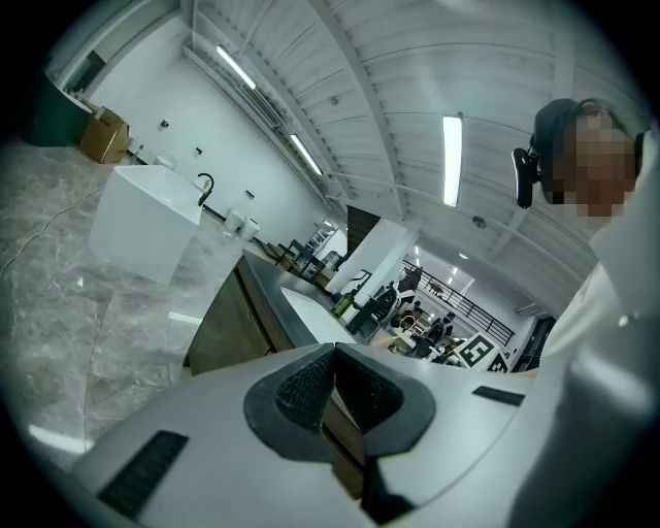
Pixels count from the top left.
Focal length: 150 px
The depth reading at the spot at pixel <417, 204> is 2.74 m.
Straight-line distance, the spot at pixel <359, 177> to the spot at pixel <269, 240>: 3.33 m.
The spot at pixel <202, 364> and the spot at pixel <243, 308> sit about 0.37 m from each other.
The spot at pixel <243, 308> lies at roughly 0.45 m from the camera.
